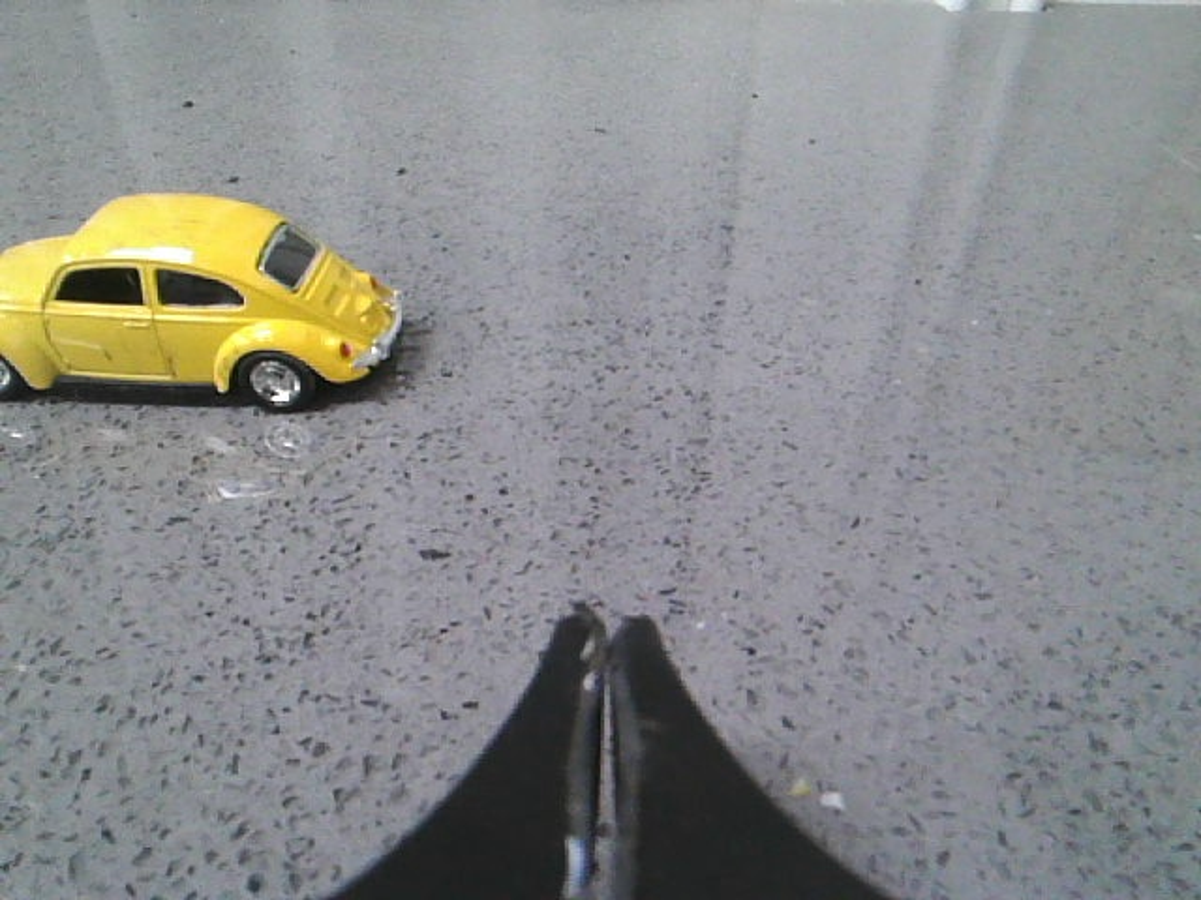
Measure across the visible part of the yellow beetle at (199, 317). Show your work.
True size ≈ 4.6 cm
Edges: (197, 384), (205, 198)
Size in the image = √((205 − 197)² + (384 − 198)²) = 186 px
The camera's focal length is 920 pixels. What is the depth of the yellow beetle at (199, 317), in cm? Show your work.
Depth = focal length × true size / size in the image = 920 × 4.6 / 186 = 22.8 cm
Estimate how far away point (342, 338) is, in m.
0.221
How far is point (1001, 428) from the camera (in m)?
0.228
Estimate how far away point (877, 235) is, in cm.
31.5
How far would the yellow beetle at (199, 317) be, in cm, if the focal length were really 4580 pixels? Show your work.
Depth = focal length × true size / size in the image = 4580 × 4.6 / 186 = 113.3 cm
